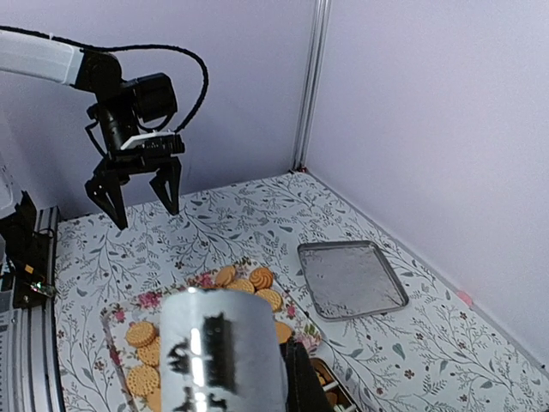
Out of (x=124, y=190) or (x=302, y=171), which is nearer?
(x=124, y=190)

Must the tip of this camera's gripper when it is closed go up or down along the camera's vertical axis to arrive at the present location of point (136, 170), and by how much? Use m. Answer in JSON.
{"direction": "up", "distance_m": 0.103}

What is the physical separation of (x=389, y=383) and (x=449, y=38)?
62.2 cm

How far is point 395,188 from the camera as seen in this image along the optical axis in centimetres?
65.2

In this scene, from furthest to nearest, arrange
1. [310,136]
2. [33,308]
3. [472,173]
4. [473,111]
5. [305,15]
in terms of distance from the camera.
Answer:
[310,136] → [305,15] → [472,173] → [473,111] → [33,308]

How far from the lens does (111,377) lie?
1.026 feet

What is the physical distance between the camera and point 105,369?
320 millimetres

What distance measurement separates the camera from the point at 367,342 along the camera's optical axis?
0.418 metres

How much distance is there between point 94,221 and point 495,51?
2.923 ft

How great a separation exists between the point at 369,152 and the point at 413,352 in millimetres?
478

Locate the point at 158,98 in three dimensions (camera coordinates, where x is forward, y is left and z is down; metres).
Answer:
(0.398, 0.177, -0.160)

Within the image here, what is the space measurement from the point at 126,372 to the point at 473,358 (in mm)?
556

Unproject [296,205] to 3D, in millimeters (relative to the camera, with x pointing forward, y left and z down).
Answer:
(732, -52, 2)

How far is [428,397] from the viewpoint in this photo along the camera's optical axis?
33.0 centimetres

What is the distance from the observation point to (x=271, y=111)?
0.807 meters

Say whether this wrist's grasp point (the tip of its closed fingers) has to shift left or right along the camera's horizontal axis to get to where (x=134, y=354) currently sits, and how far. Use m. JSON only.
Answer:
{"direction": "left", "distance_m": 0.204}

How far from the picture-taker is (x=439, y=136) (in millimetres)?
524

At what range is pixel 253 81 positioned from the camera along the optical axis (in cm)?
72.7

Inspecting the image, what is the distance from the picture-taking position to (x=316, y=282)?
517 mm

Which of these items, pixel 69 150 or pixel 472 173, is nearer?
pixel 472 173

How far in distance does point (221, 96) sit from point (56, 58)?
1.511 feet

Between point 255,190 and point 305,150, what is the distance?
9.89 inches

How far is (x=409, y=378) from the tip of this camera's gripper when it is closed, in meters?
0.397

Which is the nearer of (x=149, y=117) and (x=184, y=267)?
(x=149, y=117)

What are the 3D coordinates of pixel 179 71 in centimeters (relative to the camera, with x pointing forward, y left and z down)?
(61.2, 22.5, -31.1)

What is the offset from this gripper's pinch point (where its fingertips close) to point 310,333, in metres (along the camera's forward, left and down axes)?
(0.327, -0.053, 0.146)

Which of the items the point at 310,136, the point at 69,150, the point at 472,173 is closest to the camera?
the point at 472,173
